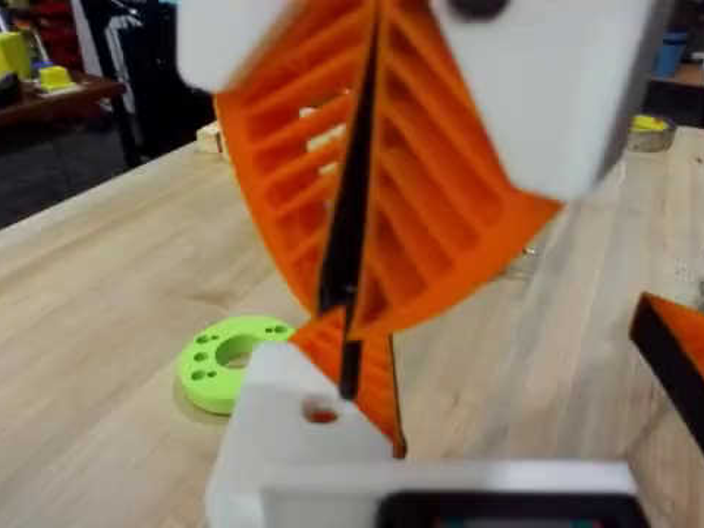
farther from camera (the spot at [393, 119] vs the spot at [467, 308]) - The spot at [467, 308].
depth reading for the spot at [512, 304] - 46.1 cm.
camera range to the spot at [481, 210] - 11.0 cm.
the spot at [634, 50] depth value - 8.0 cm.
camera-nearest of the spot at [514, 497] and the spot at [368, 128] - The spot at [514, 497].
